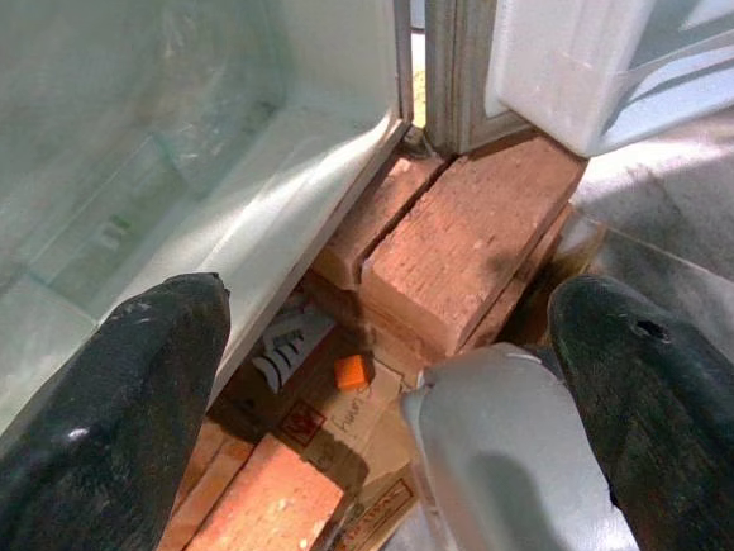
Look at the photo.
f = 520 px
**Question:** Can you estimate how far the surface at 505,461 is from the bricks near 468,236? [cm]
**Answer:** 24.9 cm

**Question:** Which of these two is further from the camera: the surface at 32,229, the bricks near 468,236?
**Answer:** the bricks near 468,236

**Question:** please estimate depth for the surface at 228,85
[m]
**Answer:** 0.361 m

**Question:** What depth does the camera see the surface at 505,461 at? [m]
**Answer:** 0.172 m

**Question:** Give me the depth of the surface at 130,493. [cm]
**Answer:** 6.4 cm

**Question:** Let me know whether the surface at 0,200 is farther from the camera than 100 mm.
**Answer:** yes

